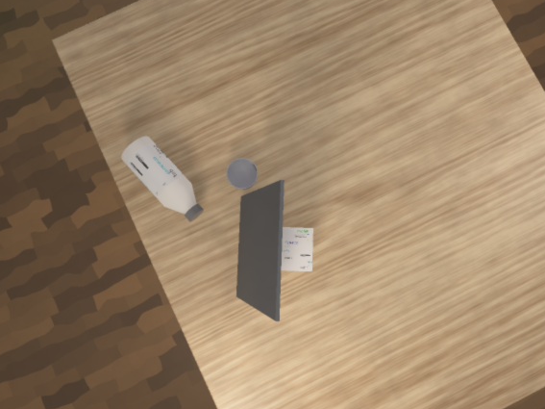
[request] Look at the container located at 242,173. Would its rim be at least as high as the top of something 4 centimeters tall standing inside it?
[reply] No.
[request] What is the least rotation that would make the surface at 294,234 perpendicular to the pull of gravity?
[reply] 0 deg.
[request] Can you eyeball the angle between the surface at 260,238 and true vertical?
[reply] 18 deg.
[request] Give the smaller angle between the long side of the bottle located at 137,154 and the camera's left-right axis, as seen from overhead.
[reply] 47 deg.
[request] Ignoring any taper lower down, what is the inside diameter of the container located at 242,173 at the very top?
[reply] 5 centimeters.
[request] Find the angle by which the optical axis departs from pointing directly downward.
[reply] 5 deg.
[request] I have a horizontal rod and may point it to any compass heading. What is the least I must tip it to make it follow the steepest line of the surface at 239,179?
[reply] 0 deg.
